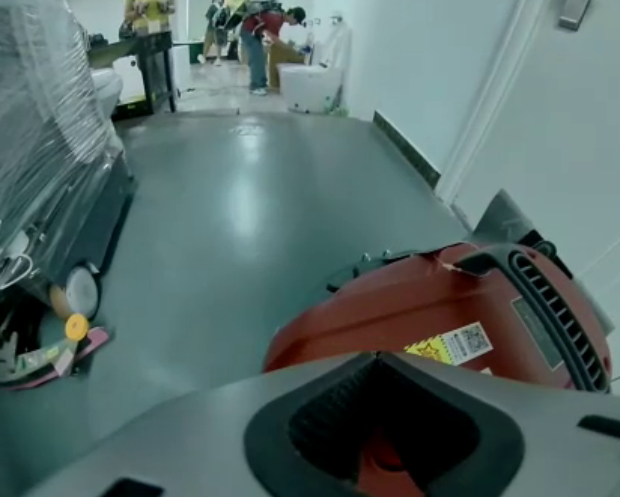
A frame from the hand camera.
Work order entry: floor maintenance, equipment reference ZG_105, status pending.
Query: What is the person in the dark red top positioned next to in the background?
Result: The person is next to a brown box and a white, rounded object.
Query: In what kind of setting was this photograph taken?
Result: It was taken indoors, in a passage with a smooth grey floor and pale walls.
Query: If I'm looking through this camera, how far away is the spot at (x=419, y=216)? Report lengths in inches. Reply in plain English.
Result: Roughly 33.5 in.
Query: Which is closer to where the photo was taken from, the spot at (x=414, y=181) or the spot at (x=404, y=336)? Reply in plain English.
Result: The spot at (x=404, y=336), I think.
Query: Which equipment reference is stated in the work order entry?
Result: The equipment reference stated is ZG_105.
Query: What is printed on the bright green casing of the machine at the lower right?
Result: The casing is red, not green; it bears a yellow and white label with a square code.
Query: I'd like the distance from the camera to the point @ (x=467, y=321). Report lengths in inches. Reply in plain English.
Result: 4.4 in, roughly.
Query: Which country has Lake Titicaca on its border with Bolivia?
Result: Peru shares Lake Titicaca with Bolivia along their border.
